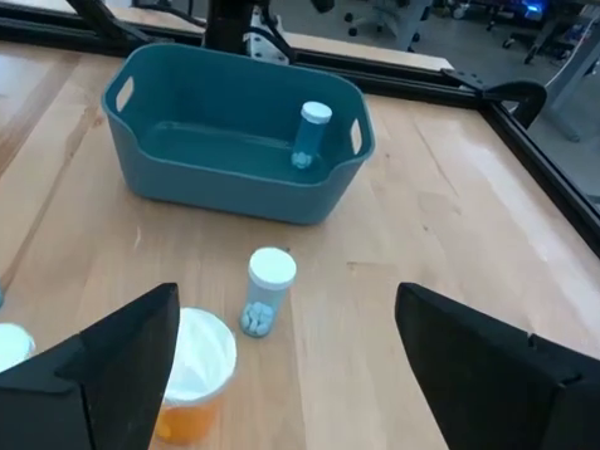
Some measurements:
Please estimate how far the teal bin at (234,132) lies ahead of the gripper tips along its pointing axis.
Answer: 32.7 cm.
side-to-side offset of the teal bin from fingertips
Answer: Something like 2.4 cm left.
